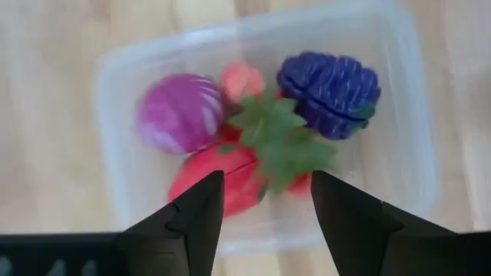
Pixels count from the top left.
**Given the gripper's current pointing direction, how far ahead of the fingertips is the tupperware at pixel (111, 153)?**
0.081m.

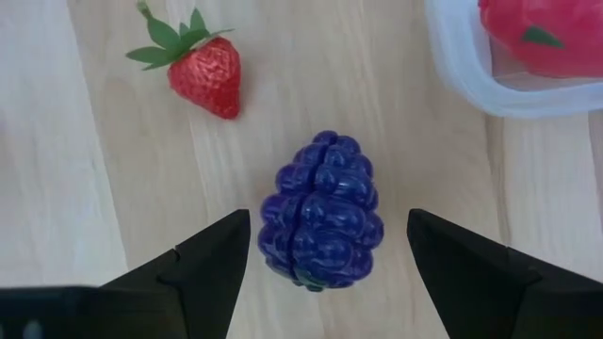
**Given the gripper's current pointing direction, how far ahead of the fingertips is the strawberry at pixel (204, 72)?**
0.030m.

